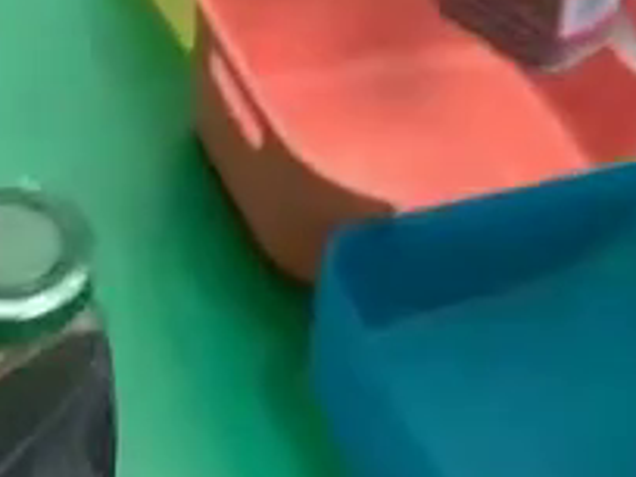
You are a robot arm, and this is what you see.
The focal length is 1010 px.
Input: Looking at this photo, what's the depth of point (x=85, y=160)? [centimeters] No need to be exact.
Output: roughly 42 centimeters
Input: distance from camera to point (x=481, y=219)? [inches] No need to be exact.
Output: roughly 15 inches
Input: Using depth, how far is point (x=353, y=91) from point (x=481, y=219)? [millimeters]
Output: roughly 132 millimeters
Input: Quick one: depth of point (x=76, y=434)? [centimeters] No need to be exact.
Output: roughly 9 centimeters
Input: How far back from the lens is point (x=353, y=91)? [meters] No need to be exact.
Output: roughly 0.48 meters
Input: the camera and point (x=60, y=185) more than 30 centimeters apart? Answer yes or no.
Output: yes
